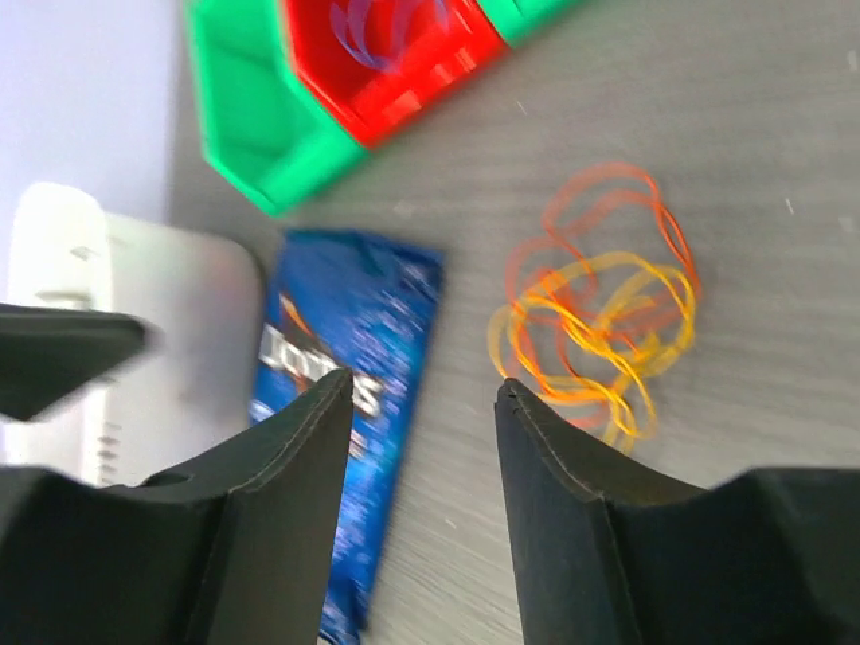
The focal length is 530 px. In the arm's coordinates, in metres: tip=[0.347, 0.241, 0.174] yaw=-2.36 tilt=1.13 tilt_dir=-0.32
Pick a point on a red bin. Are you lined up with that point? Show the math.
Red bin: pixel (378, 59)
Where the gripper would land if lowered straight down: (636, 374)
Error right in the picture ≈ -0.167 m
Error up in the picture ≈ 0.214 m
Picture right, in the arm's axes = (cos(yaw), sin(yaw)) = (cos(-2.36), sin(-2.36)) = (-0.710, -0.704)
Picture up, in the arm's axes = (-sin(yaw), cos(yaw)) = (0.704, -0.710)
Move = error right · picture right + error up · picture up = -0.167 · (-0.710, -0.704) + 0.214 · (0.704, -0.710) = (0.269, -0.034) m
Goal = tip + move = (0.347, 0.241) + (0.269, -0.034) = (0.616, 0.207) m
Distance to move = √(0.269² + (-0.034)²) = 0.271 m
Lined up (within 0.02 m)? 0.271 ≥ 0.02, so no
